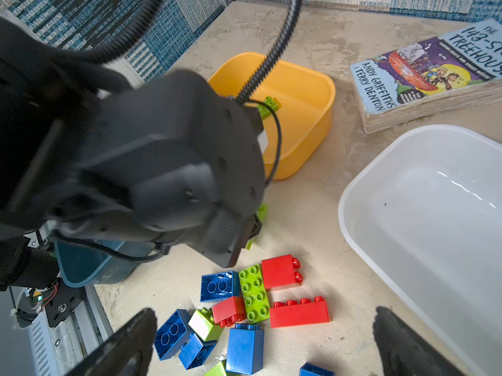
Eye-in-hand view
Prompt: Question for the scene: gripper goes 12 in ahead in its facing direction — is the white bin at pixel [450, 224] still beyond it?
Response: No

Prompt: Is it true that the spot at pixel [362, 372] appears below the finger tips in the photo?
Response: Yes

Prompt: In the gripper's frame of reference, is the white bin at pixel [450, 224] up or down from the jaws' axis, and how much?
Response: 2.0 in down

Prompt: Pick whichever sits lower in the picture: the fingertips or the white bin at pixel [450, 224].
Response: The fingertips

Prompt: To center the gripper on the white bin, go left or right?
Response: Right

